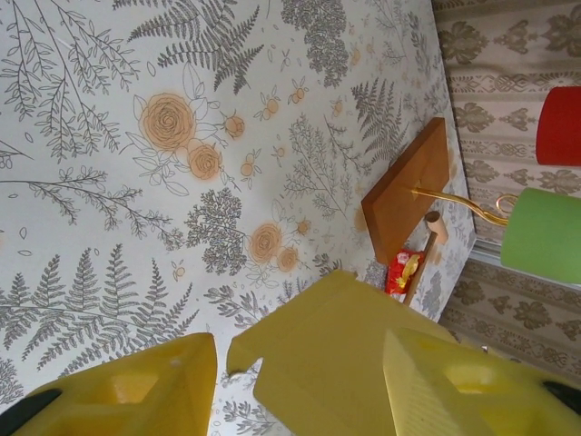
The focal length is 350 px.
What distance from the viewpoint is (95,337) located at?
0.816 feet

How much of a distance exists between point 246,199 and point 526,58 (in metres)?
0.439

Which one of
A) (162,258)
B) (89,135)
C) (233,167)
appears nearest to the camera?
(89,135)

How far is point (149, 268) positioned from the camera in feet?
0.874

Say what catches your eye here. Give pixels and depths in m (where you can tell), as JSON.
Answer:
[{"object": "red-yellow packet", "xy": [406, 272], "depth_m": 0.555}, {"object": "sheet", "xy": [336, 363]}]

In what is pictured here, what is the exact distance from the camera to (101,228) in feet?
0.769

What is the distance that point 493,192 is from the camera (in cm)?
72.7

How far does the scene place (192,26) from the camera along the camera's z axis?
0.806ft

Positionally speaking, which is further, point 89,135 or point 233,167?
point 233,167

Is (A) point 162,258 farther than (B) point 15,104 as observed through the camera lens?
Yes

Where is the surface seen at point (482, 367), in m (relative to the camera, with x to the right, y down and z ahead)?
(0.038, 0.030, 0.070)

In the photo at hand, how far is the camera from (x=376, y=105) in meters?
0.430

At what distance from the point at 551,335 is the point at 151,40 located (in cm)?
89.7

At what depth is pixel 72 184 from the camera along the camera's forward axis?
0.709 ft

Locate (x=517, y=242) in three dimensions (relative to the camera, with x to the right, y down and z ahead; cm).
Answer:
(20.4, 2.2, 31.9)

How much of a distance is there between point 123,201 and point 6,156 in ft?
0.223

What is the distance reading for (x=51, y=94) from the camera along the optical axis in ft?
0.648

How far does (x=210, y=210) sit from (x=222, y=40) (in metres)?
0.131
